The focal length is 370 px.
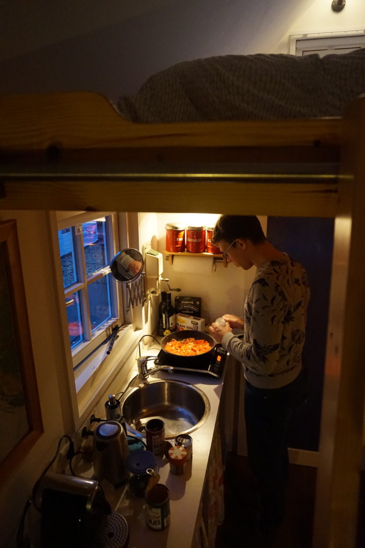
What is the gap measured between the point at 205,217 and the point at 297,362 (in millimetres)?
1032

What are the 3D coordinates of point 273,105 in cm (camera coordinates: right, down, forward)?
(15, -28, 62)

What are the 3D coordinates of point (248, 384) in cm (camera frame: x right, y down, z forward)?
(31, 53, 177)

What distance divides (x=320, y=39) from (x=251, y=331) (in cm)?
193

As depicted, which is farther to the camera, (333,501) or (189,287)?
(189,287)

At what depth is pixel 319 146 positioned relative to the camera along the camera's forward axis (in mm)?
538

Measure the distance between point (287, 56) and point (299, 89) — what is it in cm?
9

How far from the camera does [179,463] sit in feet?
4.32

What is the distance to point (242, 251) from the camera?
1.61m

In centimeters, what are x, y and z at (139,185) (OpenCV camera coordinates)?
(-7, -15, 63)

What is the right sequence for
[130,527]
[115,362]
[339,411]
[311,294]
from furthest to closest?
[311,294]
[115,362]
[130,527]
[339,411]

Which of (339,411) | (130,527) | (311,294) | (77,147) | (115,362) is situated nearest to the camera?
(339,411)

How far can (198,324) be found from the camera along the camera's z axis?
2291 millimetres

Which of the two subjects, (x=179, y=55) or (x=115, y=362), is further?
(x=115, y=362)

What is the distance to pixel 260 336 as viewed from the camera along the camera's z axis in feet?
4.86

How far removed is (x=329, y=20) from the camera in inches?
88.4

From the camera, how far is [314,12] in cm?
225

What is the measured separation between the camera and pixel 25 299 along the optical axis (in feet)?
3.34

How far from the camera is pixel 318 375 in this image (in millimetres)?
2279

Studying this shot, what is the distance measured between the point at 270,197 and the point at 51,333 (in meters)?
0.87

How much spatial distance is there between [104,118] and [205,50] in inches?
42.5

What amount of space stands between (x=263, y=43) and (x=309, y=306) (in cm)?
151

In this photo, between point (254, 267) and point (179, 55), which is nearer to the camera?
point (179, 55)
